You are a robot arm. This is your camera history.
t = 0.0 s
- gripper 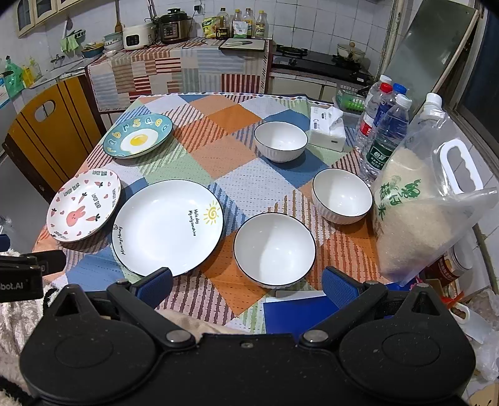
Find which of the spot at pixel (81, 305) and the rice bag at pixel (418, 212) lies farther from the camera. rice bag at pixel (418, 212)
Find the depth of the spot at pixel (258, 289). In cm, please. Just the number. 34.1
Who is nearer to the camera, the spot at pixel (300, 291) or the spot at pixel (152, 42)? spot at pixel (300, 291)
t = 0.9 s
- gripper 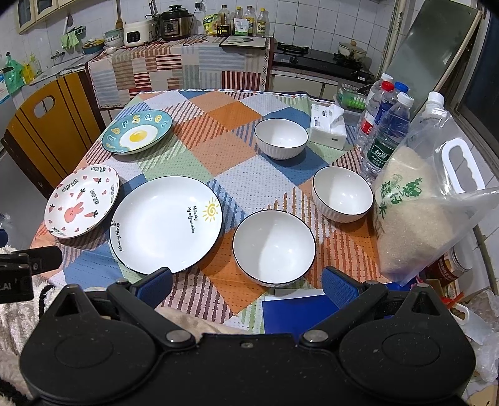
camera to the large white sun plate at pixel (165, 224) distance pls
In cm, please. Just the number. 39.2
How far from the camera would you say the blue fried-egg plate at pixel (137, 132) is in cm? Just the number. 55.7
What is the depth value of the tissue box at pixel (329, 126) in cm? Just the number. 52.2
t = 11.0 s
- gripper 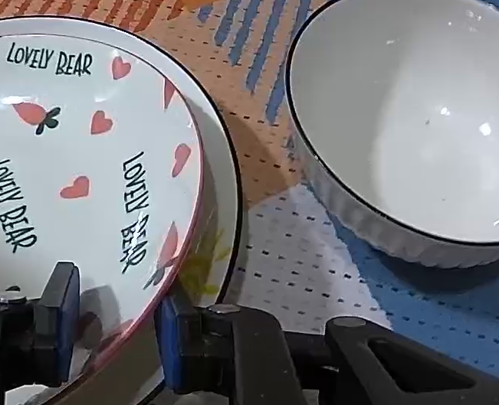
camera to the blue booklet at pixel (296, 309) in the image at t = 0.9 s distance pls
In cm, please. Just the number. 31.9
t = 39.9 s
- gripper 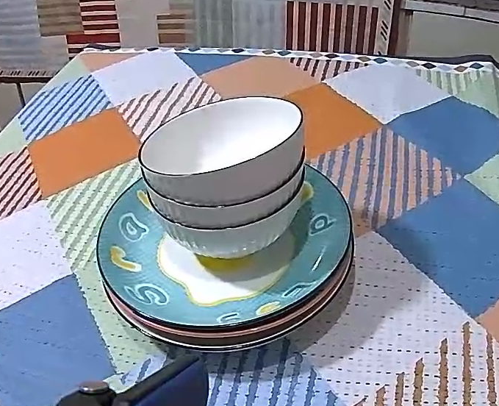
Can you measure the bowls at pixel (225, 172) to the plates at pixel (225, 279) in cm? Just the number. 10.5
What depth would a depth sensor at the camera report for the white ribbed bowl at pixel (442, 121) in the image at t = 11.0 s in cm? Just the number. 23.9
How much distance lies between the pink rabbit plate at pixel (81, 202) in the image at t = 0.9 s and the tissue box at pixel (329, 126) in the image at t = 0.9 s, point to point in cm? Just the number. 60.7
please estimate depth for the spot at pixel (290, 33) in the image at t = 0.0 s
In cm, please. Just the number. 132.2
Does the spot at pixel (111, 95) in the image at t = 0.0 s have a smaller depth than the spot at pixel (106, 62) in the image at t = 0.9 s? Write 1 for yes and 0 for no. 0
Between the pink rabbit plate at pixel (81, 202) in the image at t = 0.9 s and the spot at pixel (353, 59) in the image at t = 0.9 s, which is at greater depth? spot at pixel (353, 59) in the image at t = 0.9 s
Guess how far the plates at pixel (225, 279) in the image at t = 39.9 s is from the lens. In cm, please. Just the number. 41.1
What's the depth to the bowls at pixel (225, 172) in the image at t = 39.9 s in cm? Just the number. 33.8
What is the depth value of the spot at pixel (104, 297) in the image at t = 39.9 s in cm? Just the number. 43.8
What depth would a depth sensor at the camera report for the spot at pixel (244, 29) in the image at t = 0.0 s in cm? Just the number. 126.2
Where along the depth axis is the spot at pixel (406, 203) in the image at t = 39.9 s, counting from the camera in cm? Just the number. 49.8
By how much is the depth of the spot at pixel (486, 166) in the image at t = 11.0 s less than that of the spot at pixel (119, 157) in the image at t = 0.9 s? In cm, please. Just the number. 28.0
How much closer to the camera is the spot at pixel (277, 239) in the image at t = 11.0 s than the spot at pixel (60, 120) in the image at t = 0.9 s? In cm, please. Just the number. 32.1
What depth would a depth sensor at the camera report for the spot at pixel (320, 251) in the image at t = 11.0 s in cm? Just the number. 22.6
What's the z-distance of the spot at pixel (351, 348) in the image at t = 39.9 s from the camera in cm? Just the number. 37.9
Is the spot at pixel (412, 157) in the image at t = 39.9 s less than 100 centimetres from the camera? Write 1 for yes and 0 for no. 1
